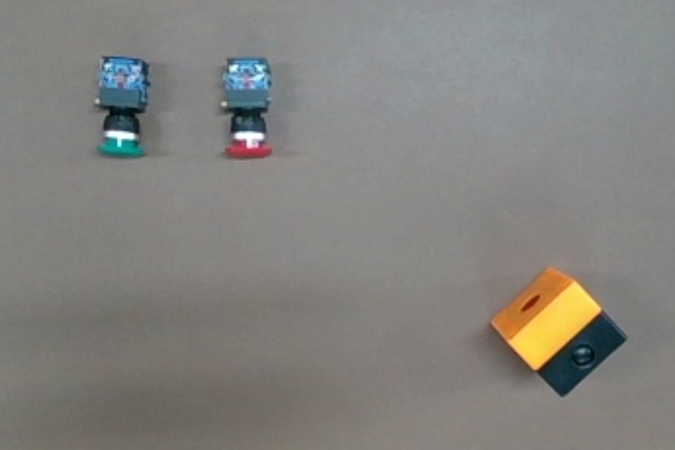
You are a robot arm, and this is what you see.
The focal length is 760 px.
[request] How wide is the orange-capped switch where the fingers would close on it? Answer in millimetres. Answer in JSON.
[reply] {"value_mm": 86}
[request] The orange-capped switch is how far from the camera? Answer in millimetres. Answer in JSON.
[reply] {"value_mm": 595}
